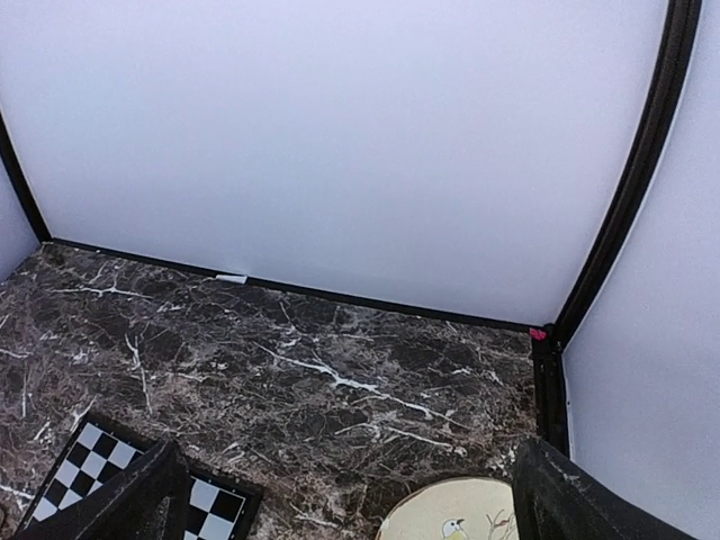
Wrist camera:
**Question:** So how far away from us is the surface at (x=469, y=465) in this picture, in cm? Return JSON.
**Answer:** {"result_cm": 42}

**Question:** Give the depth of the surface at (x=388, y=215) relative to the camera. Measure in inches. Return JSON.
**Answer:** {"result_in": 21}

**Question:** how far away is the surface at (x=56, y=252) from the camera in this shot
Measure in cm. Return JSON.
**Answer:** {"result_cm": 73}

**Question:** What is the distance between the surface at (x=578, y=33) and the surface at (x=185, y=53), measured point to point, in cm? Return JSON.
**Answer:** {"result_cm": 50}

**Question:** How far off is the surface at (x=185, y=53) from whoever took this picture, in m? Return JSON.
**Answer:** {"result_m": 0.44}

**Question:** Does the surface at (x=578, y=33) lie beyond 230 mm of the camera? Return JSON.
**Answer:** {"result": true}

